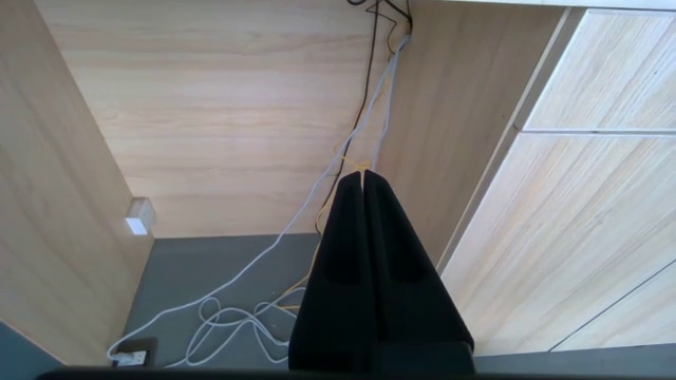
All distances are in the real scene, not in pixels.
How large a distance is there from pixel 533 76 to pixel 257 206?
0.90 m

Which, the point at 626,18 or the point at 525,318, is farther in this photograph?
the point at 525,318

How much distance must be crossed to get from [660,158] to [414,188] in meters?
0.36

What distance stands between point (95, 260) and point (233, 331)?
1.324ft

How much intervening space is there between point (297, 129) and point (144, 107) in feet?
1.21

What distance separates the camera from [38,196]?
695 mm

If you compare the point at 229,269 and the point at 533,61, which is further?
the point at 229,269

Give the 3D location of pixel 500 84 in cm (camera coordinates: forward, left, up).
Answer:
(41.5, -19.5, 13.2)

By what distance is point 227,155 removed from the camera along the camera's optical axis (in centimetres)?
97.1

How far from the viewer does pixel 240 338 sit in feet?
3.28

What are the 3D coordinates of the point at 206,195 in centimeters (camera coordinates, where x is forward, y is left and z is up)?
(107.4, 39.3, 0.3)

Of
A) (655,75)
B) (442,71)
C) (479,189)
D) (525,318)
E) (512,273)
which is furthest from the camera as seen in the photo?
(525,318)

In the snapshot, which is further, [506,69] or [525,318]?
[525,318]

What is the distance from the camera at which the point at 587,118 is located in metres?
0.39

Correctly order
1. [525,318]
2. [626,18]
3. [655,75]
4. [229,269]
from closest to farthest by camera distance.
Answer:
1. [626,18]
2. [655,75]
3. [525,318]
4. [229,269]

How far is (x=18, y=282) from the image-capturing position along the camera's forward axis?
658 millimetres

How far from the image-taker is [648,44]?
0.33 m

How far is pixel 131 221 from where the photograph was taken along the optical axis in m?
1.01

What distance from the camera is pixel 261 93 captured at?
844mm

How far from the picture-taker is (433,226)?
61.5 centimetres

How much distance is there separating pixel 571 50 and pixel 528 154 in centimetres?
12.7

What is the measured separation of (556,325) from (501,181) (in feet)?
2.00

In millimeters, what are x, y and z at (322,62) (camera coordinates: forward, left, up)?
(800, 29, 305)
